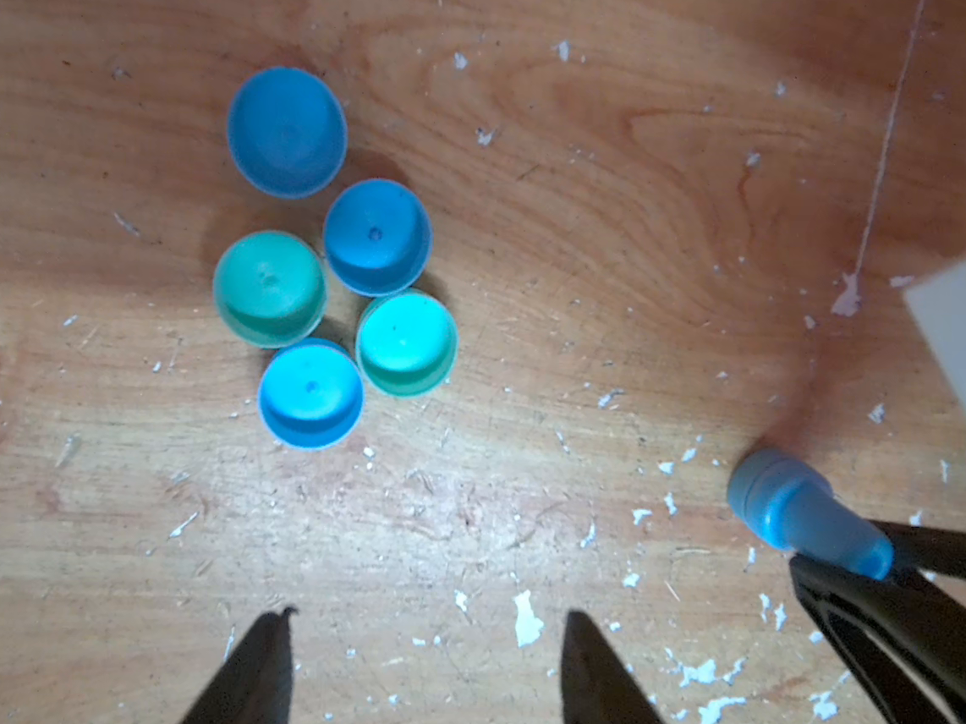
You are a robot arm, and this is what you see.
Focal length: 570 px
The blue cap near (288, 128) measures 2.6 centimetres across.
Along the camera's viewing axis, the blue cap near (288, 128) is 13.0 centimetres out.
